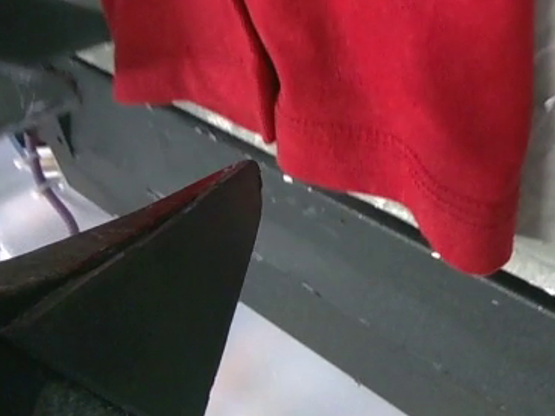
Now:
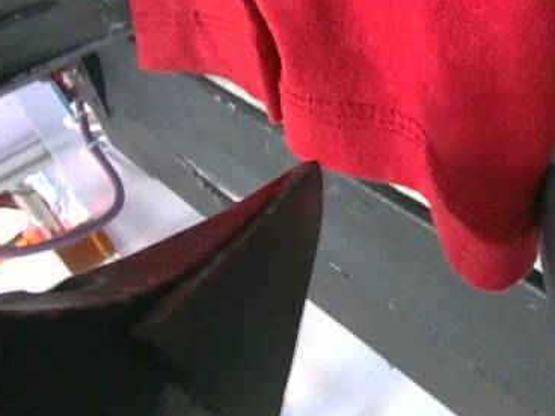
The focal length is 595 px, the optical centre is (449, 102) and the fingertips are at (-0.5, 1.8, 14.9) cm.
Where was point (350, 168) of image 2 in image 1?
[337, 183]
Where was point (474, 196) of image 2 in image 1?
[459, 194]
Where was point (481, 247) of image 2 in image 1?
[467, 236]
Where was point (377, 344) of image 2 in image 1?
[344, 361]
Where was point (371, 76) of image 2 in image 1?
[360, 101]
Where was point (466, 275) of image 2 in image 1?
[453, 262]
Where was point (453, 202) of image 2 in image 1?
[440, 200]
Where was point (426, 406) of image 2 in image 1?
out of view
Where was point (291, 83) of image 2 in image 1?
[289, 107]
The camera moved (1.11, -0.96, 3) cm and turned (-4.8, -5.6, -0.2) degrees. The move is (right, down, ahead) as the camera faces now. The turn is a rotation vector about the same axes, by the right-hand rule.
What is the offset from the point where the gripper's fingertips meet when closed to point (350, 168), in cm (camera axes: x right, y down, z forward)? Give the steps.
Match in image 1: (337, 183)
Lens distortion: small
With the camera's turn undone = (337, 183) rotated by (4.8, 5.6, 0.2) degrees = (397, 132)
Disparity in x = 397 - 350 = 47 px
Pixels from centre = 397 - 449 = -52 px
Depth = (focal length × move right - pixels from centre × move ahead) / disparity = (595 × 1.11 - (-52) × 3) / 47 = (660.45 - (-156)) / 47 = 816.45 / 47 = 17.4 cm
Right of the camera = (x - centre x) × depth / focal length = (350 - 449) × 17.4 / 595 = -2.9 cm
Down from the camera = (y - centre y) × depth / focal length = (168 - 102) × 17.4 / 595 = 1.9 cm
From the fingertips = (right, down, depth) - fingertips = (-2.9, 1.9, 17.4) - (-0.5, 1.8, 14.9) = (-2.4, 0.1, 2.5) cm
Is that point where the fingertips would close? no
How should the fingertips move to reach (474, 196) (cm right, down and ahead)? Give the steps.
Match in image 1: (459, 194)
Lens distortion: small
With the camera's turn undone = (459, 194) rotated by (4.8, 5.6, 0.2) degrees = (517, 144)
Disparity in y = 144 - 196 = -52 px
Pixels from centre = 144 - 102 = 42 px
Depth = (focal length × move down - pixels from centre × move ahead) / disparity = (595 × (-0.96) - 42 × 3) / (-52) = (-571.2 - 126) / (-52) = -697.2 / (-52) = 13.4 cm
Right of the camera = (x - centre x) × depth / focal length = (474 - 449) × 13.4 / 595 = 0.6 cm
Down from the camera = (y - centre y) × depth / focal length = (196 - 102) × 13.4 / 595 = 2.1 cm
From the fingertips = (right, down, depth) - fingertips = (0.6, 2.1, 13.4) - (-0.5, 1.8, 14.9) = (1.1, 0.3, -1.5) cm
Is that point where the fingertips would close? yes
